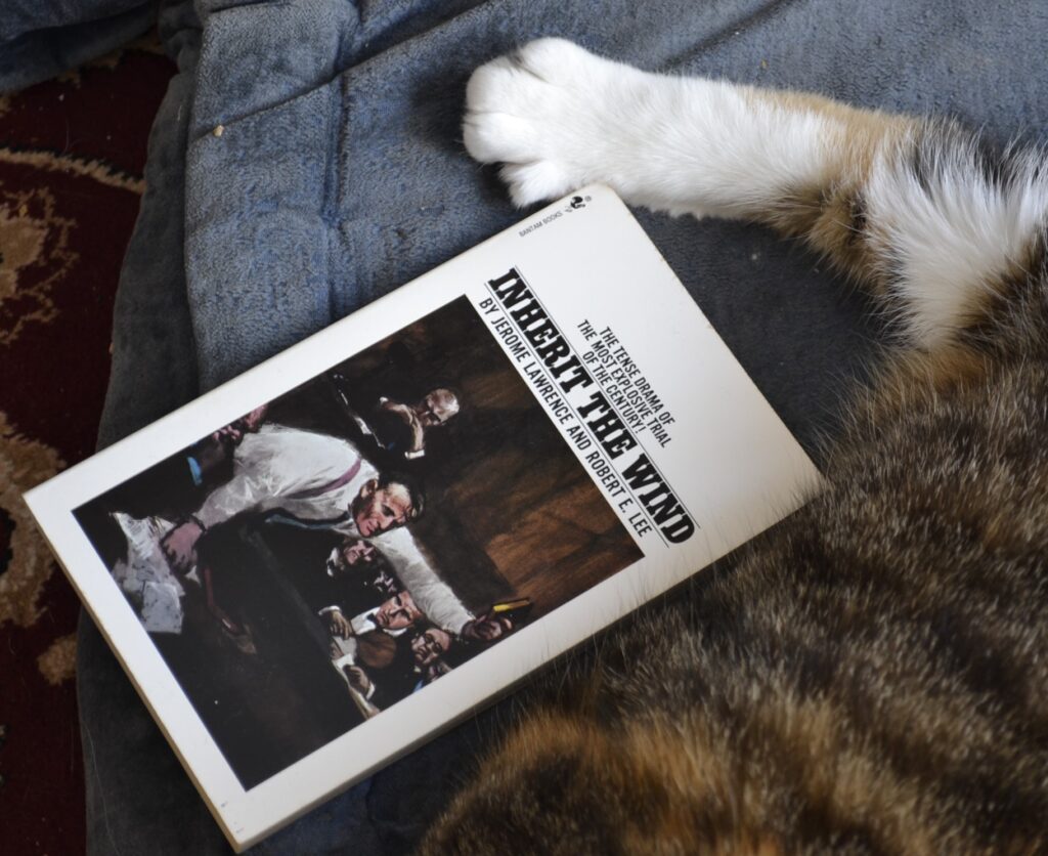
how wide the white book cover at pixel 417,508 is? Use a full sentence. The estimated width of the white book cover at pixel 417,508 is 4.0 inches.
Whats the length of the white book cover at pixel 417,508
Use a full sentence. End to end, the white book cover at pixel 417,508 spans about 6.8 inches.
